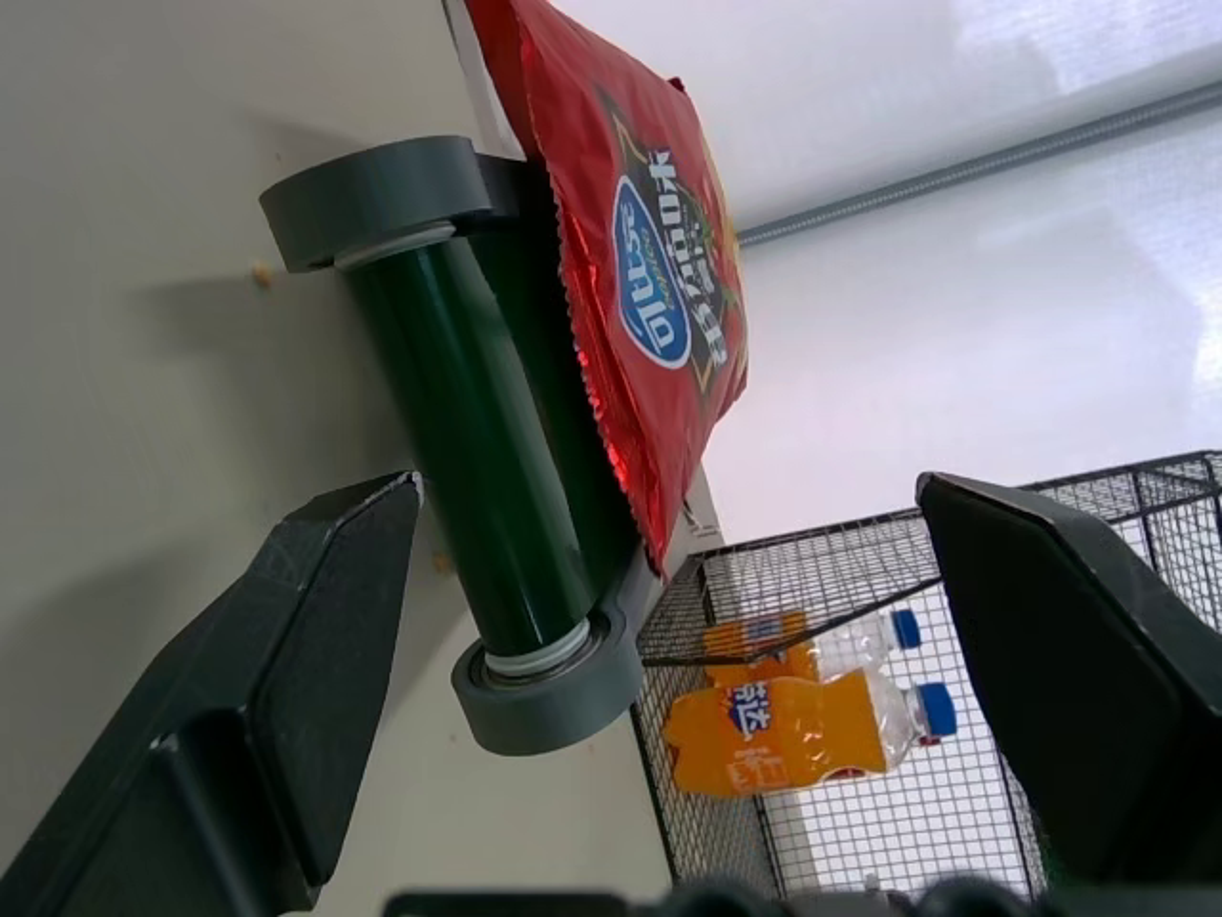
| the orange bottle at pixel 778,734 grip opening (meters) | 0.058 |
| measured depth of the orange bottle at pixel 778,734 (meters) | 0.424 |
